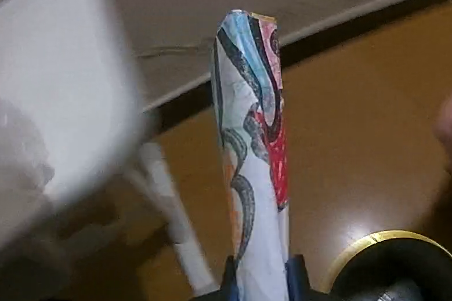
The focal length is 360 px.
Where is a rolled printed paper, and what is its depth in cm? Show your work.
Pixel: (258, 151)
Opposite edges: (231, 230), (288, 226)
Apparent span = √((288 - 231)² + (230 - 226)²) = 57 px
Actual span ≈ 1.7 cm
Distance from the camera = focal length · actual span / apparent span = 360 · 1.7 / 57 = 10.7 cm
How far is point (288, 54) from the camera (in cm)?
97.3
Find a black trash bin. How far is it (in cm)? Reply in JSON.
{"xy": [386, 238], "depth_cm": 52.1}
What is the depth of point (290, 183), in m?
0.852
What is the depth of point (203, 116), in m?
0.982
